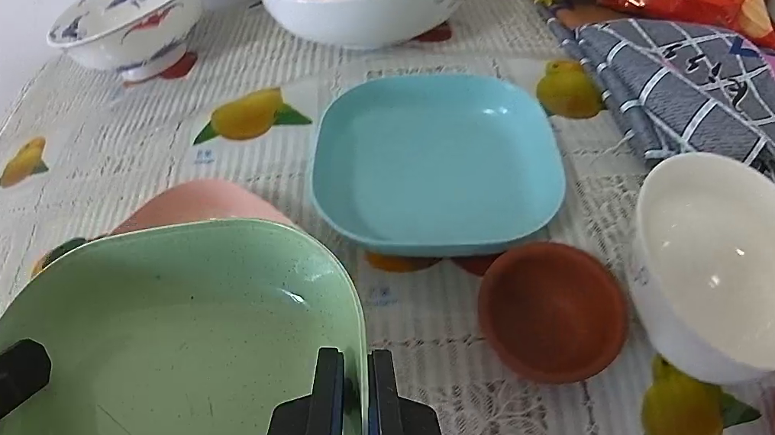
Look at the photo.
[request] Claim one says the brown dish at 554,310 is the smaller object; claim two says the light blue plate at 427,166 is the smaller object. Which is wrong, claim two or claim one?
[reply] Claim two
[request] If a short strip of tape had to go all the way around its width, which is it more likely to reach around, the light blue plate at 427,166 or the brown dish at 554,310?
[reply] The brown dish
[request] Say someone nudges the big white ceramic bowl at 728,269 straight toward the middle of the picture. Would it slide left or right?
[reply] Left
